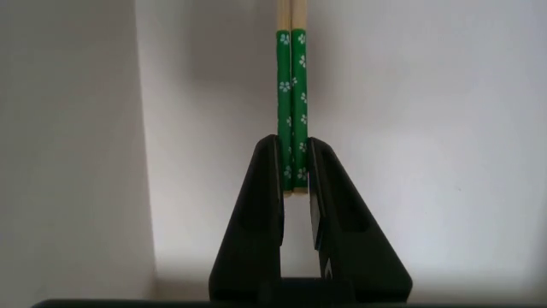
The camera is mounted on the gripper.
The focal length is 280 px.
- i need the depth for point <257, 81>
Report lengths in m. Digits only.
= 0.203
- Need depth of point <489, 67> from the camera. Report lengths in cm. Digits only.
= 18.8
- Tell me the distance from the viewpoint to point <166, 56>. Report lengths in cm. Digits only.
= 19.6
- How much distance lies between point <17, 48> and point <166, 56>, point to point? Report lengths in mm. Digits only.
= 89
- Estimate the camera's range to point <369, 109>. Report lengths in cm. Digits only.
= 20.1
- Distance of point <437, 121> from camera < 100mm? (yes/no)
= No.
